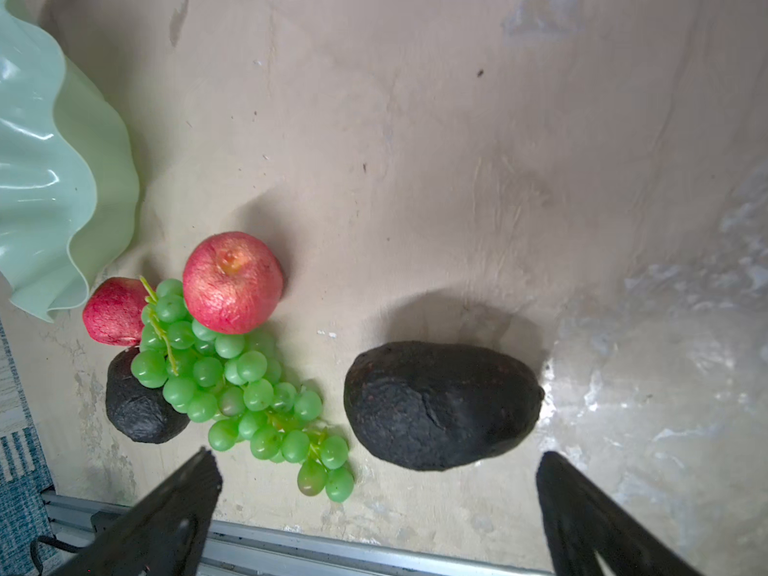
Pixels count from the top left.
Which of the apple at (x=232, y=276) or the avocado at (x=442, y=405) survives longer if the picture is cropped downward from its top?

the avocado

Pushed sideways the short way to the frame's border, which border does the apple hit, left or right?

left

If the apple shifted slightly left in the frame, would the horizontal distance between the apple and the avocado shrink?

no

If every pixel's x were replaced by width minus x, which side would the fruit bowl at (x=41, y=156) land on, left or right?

right

